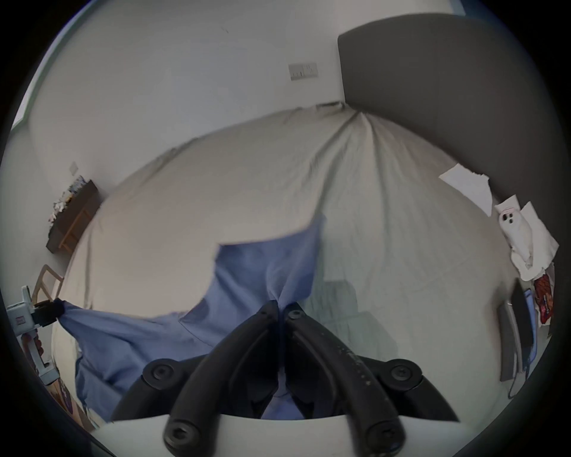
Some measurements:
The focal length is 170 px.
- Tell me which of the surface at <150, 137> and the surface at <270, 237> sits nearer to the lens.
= surface at <270, 237>
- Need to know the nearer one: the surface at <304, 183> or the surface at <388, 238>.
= surface at <388, 238>
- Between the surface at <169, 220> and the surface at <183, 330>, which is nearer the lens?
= surface at <183, 330>
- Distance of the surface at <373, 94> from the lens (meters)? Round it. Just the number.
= 0.57
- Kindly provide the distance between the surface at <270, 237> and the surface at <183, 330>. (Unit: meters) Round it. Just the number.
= 0.20
